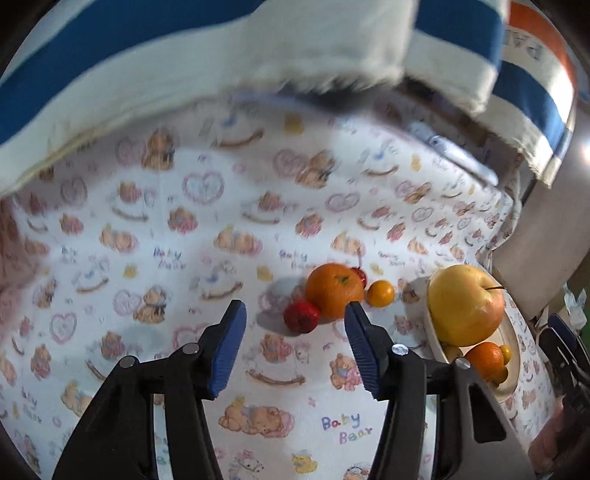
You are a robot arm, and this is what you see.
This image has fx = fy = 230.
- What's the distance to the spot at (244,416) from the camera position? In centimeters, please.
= 11.7
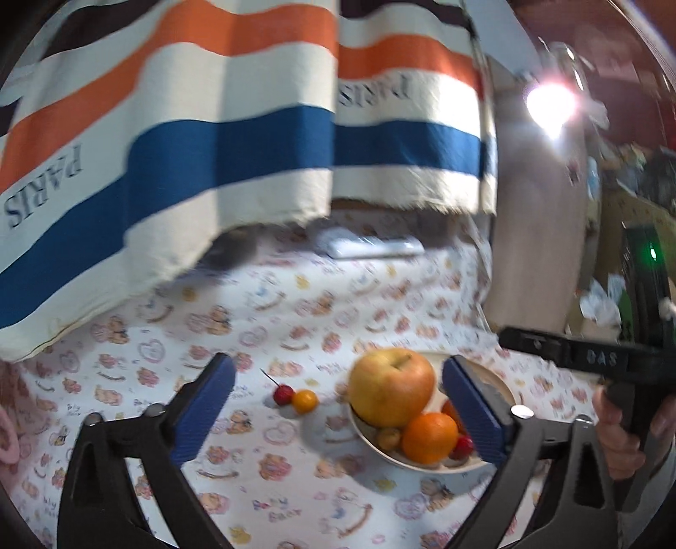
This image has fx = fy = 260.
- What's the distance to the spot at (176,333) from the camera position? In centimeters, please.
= 25.4
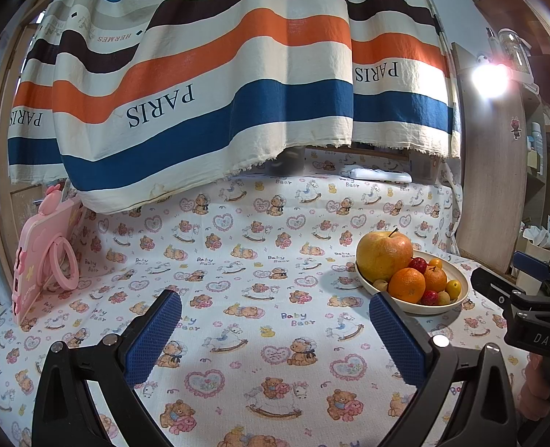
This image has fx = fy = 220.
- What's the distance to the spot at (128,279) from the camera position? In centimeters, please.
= 30.7
